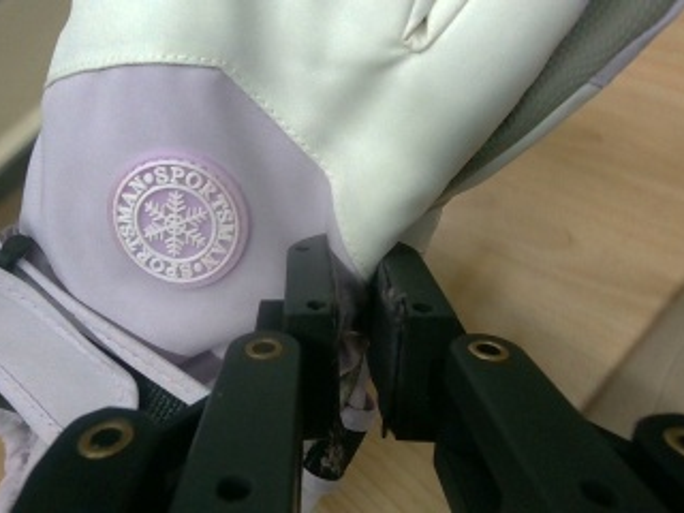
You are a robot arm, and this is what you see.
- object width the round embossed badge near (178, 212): 28 mm
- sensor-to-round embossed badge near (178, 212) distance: 95 mm
